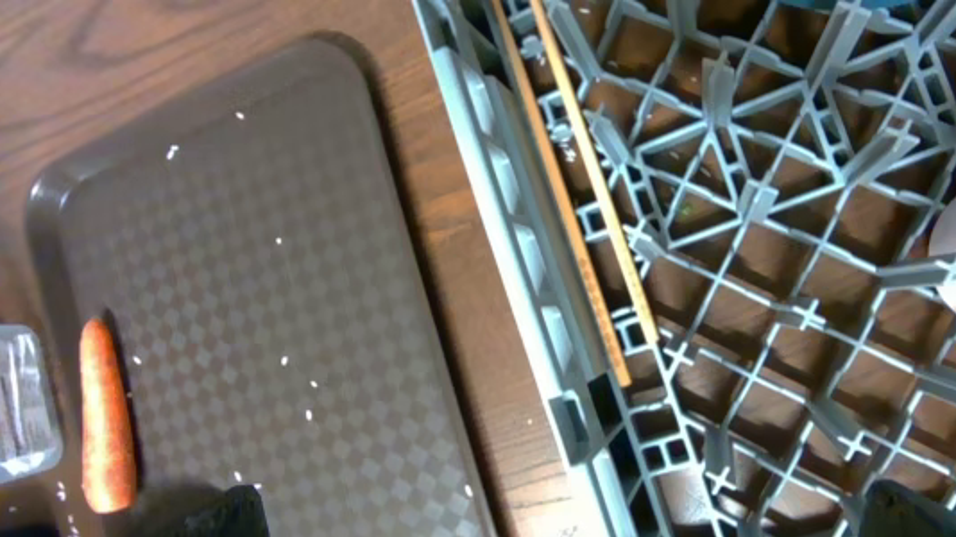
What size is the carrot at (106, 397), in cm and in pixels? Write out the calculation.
Real span ~ 13.6 cm
Edge pixels: (105, 322), (110, 512)
Span in pixels = sqrt((110 - 105)**2 + (512 - 322)**2) = 190 px
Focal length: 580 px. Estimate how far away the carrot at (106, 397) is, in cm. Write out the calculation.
Distance = focal length * real span / span in pixels = 580 * 13.6 / 190 = 41.5 cm
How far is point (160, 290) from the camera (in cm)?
41.4
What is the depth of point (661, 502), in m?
0.325
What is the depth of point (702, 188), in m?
0.302
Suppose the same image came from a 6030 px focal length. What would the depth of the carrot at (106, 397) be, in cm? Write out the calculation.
Distance = focal length * real span / span in pixels = 6030 * 13.6 / 190 = 431.6 cm
